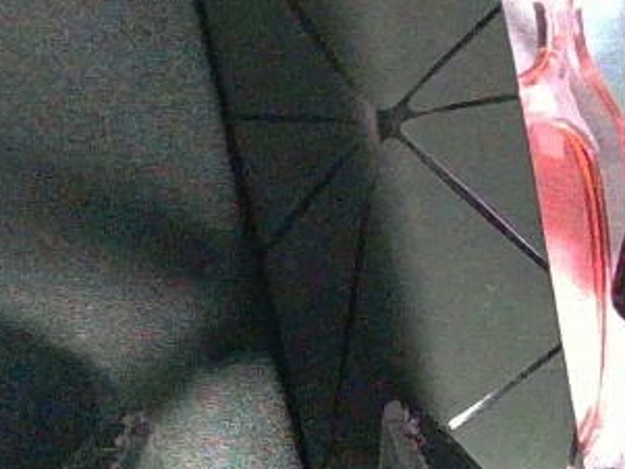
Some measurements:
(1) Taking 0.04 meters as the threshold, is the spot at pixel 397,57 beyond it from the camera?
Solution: Yes
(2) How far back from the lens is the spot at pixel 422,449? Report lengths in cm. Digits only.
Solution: 7.8
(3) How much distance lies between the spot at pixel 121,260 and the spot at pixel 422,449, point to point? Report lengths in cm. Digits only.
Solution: 4.4
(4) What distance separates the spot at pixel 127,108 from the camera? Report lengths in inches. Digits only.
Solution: 3.9
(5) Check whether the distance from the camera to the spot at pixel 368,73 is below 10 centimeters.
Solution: Yes
